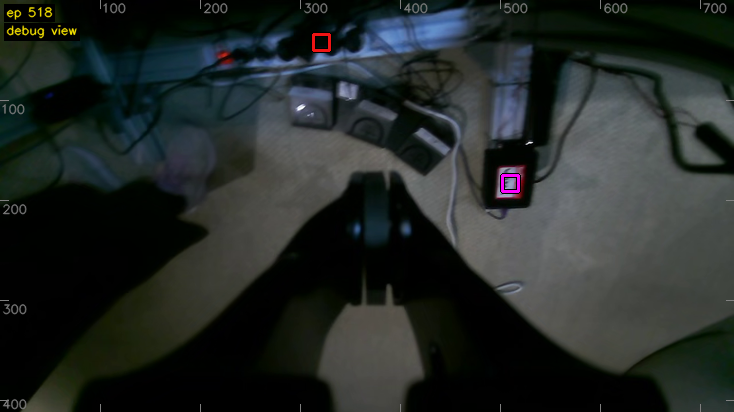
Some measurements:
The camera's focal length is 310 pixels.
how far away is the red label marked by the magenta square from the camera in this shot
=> Roughly 70.8 centimetres.
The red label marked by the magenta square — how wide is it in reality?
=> Roughly 6.4 centimetres.
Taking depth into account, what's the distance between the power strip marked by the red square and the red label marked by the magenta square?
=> Roughly 49.8 centimetres.
